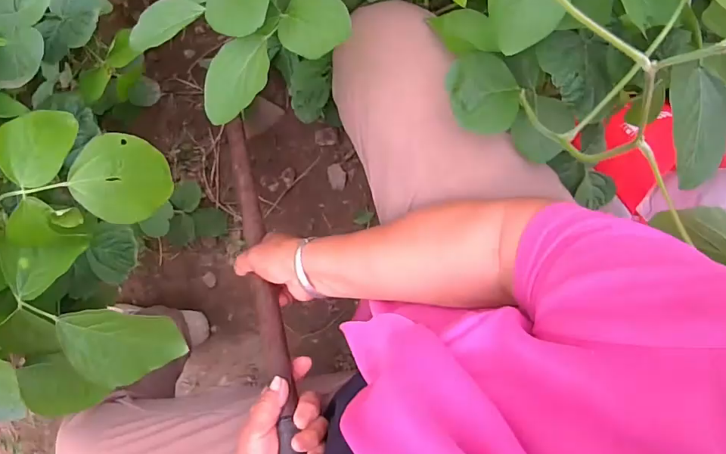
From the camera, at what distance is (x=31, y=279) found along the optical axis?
266 millimetres

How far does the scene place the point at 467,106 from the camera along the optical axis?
345mm

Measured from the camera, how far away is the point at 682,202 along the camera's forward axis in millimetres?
758

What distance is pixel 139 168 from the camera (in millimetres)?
285

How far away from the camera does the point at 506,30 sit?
268mm

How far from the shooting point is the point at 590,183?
48.7 centimetres

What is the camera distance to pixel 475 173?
390 mm

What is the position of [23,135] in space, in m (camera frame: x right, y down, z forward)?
(-0.228, -0.058, 0.250)

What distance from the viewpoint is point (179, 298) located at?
815 mm

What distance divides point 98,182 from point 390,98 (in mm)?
246

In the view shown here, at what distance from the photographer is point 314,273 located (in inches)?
16.41

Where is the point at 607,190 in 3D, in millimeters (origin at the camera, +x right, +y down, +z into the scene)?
(294, -33, 500)

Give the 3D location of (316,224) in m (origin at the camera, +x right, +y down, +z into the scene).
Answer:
(-0.078, -0.004, 0.786)
